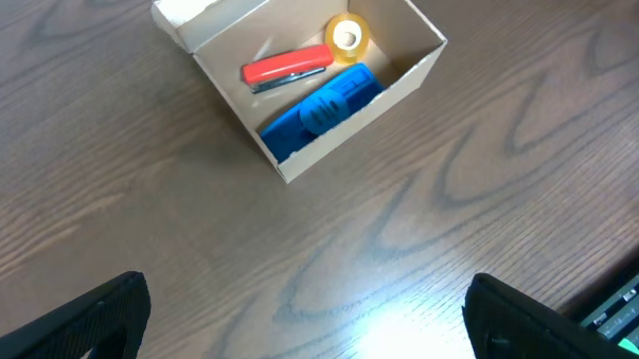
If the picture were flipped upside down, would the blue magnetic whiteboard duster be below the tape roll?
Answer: no
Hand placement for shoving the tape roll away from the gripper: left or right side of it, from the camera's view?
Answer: left
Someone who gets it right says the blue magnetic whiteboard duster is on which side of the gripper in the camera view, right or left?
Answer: right
